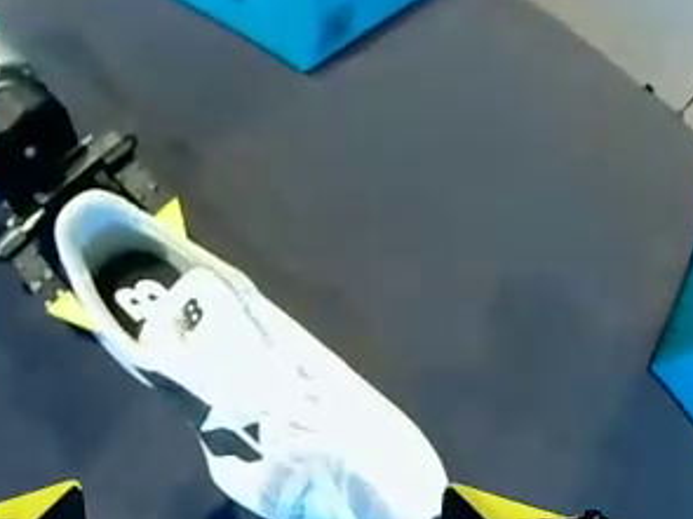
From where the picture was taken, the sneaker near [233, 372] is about 10 in away.
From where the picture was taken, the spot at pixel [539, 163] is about 17 in away.
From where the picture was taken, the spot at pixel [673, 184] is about 18 in away.
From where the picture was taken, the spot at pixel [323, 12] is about 15 in away.
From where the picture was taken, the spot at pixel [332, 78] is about 18 in away.
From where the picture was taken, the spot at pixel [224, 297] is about 10 in away.
